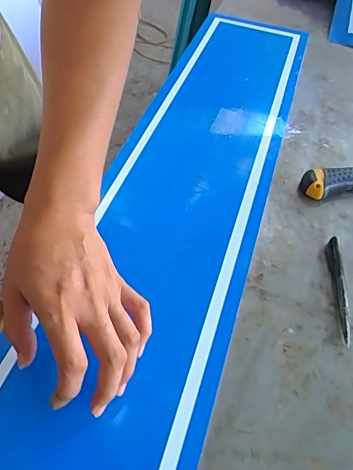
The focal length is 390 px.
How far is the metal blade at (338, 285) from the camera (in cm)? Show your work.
Endpoints: (329, 238), (349, 343)
Physical size ~ 11.4 cm
Size in the image = sqrt((349 - 329)**2 + (343 - 238)**2) = 107 px
Depth = focal length * physical size / size in the image = 390 * 11.4 / 107 = 41.6 cm
